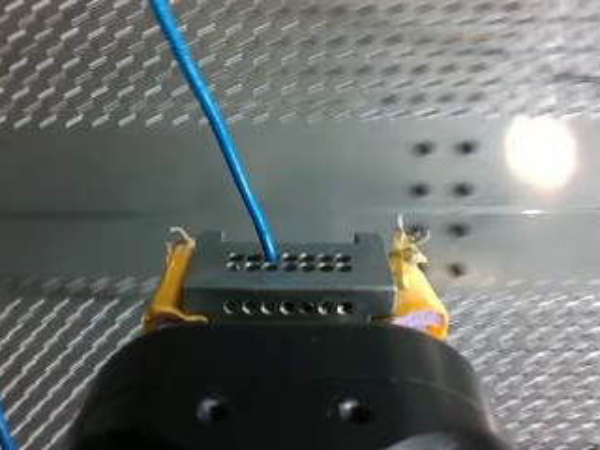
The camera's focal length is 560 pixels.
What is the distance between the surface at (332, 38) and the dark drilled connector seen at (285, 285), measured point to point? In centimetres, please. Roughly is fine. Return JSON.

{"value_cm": 32}

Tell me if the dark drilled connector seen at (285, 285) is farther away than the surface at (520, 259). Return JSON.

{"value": false}

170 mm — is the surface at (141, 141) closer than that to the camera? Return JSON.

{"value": false}

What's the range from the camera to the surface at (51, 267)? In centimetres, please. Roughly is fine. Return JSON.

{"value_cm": 44}

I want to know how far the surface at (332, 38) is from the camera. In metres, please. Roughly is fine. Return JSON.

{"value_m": 0.40}

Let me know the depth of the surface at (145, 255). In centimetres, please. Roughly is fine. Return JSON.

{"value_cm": 43}

